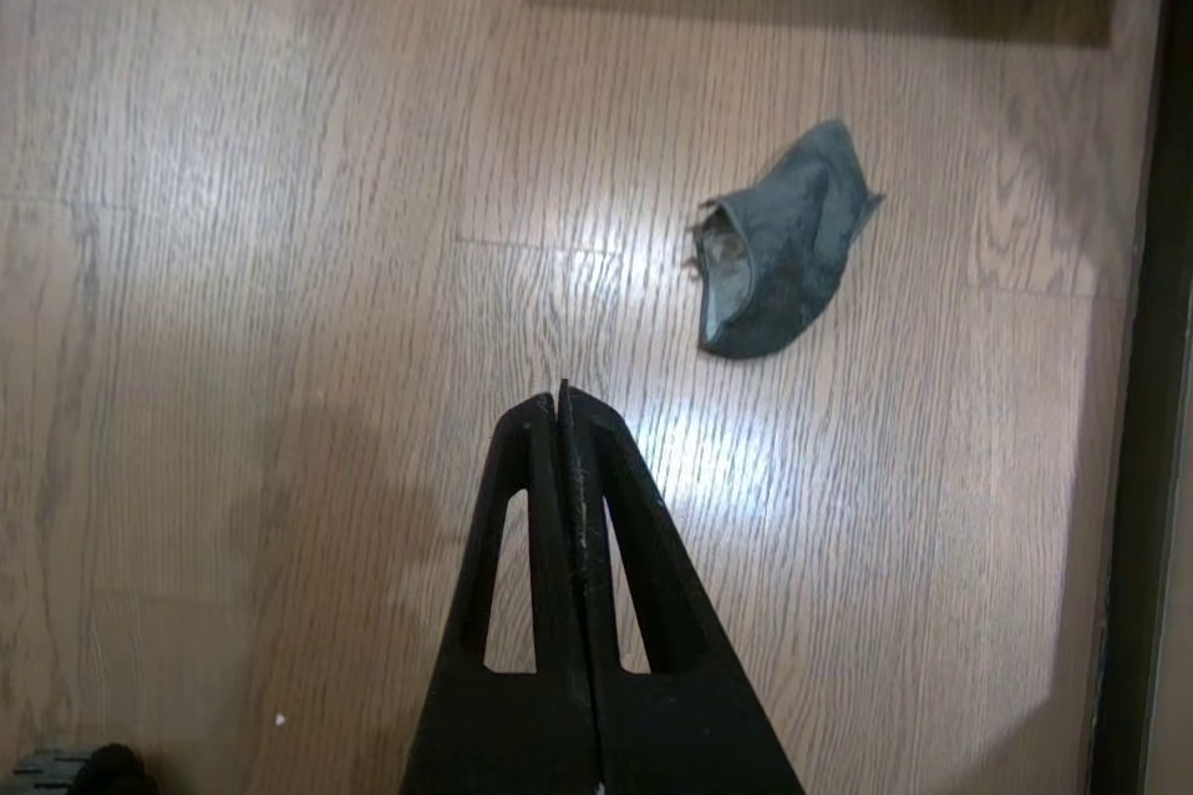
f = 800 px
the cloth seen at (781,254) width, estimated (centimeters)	14.9
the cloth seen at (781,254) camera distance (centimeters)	54.4
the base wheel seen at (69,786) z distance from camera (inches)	20.4
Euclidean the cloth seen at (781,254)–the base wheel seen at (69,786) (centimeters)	59.0
